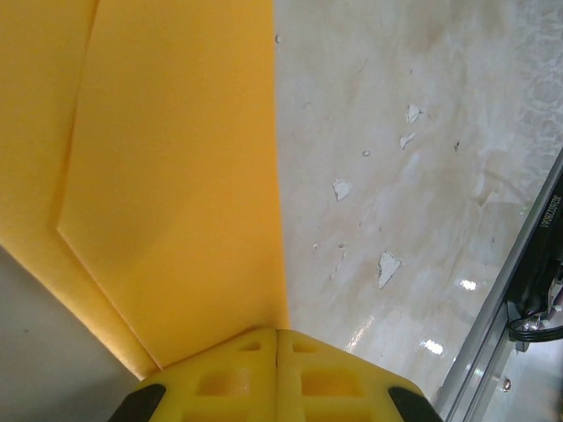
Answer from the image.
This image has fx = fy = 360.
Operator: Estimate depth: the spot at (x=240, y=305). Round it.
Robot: 8 centimetres
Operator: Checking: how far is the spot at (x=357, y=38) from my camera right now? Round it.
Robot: 10 centimetres
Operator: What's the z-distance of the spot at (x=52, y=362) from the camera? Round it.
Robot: 6 centimetres
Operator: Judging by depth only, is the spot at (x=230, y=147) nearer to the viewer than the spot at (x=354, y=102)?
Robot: Yes
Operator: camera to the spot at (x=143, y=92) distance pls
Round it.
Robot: 6 centimetres
